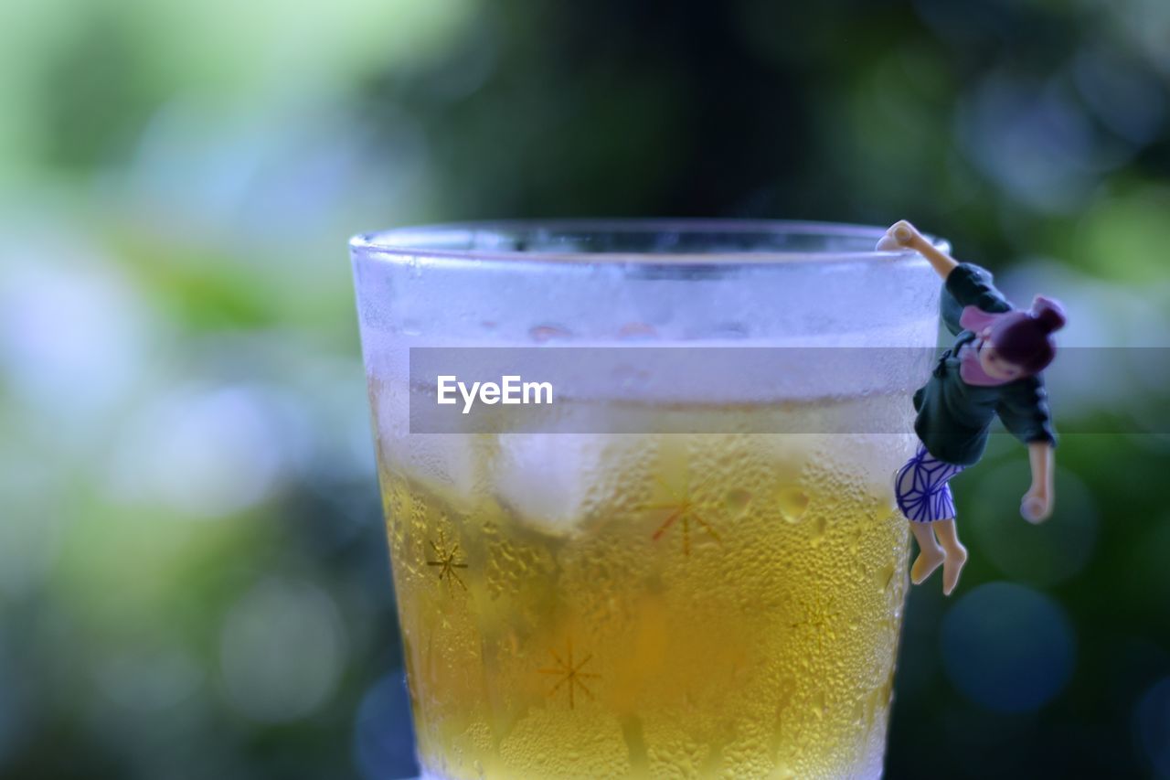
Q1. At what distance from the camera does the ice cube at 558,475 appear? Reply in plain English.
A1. Maybe 9.4 inches.

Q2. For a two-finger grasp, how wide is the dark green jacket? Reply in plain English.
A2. 0.6 inches wide.

